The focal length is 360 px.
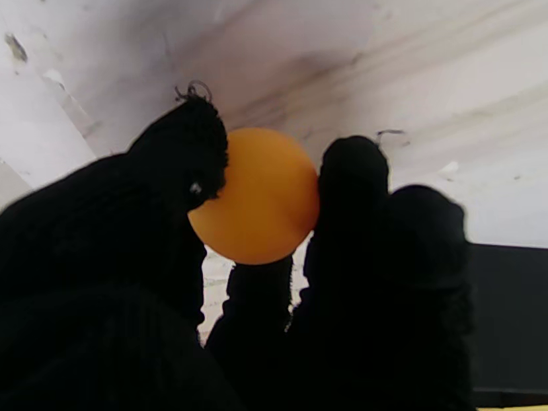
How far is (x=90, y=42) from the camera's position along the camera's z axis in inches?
3.97

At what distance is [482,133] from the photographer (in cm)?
14.6

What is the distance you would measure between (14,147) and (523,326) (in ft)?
0.85

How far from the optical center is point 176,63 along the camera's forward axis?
0.359ft

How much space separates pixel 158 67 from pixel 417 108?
0.09 metres

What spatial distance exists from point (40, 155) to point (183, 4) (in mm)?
95

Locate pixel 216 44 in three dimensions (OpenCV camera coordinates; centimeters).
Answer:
(-1.7, -4.8, 10.5)

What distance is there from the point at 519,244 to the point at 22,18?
0.865 ft

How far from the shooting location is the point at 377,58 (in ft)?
0.37

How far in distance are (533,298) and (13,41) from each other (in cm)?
26.6

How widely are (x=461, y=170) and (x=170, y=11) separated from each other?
0.13 m

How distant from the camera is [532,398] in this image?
0.903 ft

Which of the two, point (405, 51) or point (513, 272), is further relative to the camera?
point (513, 272)

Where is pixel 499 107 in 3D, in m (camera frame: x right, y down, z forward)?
(0.076, -0.034, 0.135)

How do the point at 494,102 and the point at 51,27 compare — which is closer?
the point at 51,27

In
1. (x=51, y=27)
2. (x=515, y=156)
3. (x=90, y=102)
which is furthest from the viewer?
(x=515, y=156)

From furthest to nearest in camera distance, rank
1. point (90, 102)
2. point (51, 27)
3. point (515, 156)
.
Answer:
point (515, 156) > point (90, 102) > point (51, 27)

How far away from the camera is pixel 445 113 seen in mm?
136

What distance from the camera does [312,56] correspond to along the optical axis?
11.1cm

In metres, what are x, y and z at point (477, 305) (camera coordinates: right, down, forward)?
(0.104, 0.052, 0.205)

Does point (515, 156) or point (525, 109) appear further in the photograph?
point (515, 156)

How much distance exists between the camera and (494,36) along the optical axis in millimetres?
111

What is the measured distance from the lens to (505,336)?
0.654 feet
